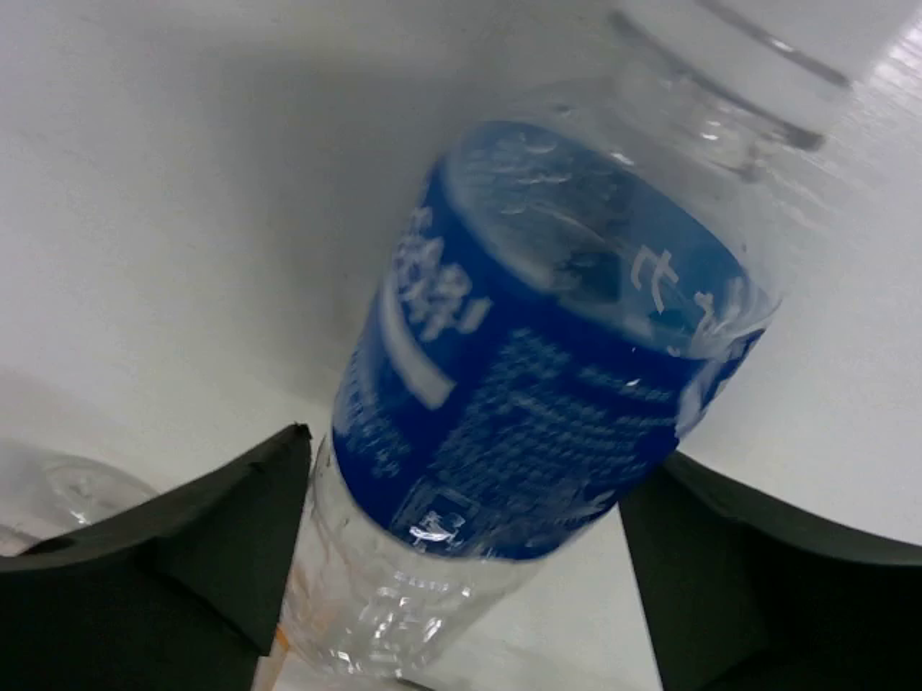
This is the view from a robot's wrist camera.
- If the white bottle cap located at [788, 56] were mistakenly moved to exactly where the labelled bottle located at [520, 389] is, would it shift to the right or left?
- left
- If this photo were rotated a quarter turn counterclockwise, would the white bottle cap located at [788, 56] end up below or above the labelled bottle located at [520, 389]?
- above
- Sliding a ruler held flat across the picture from its bottom edge upward, which of the labelled bottle located at [520, 389] or the white bottle cap located at [788, 56] does the ruler reach first?
- the labelled bottle
- In a top-to-bottom list of what's in the photo, would the white bottle cap located at [788, 56] be placed after the labelled bottle located at [520, 389]?
- no
